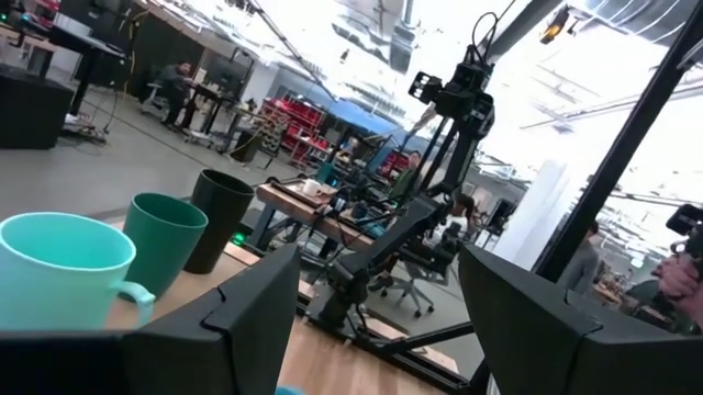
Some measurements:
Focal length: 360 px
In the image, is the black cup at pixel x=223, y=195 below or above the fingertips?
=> Above
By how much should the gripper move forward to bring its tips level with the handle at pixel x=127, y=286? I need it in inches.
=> 5.2in
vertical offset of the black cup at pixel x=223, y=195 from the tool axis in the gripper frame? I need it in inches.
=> Down by 3.7in
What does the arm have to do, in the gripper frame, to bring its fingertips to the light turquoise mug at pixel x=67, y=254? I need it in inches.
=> Left by 9.8in / down by 3.4in / forward by 6.4in
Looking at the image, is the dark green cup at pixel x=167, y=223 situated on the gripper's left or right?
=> Left
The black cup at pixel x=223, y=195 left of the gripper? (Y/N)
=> Y
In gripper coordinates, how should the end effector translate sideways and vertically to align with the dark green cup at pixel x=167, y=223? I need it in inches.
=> Left by 7.6in / down by 3.3in
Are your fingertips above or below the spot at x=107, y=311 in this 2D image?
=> Above
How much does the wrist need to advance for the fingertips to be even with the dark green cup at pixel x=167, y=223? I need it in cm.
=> 22.1cm
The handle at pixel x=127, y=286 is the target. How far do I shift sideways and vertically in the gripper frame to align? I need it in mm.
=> Left by 182mm / down by 98mm
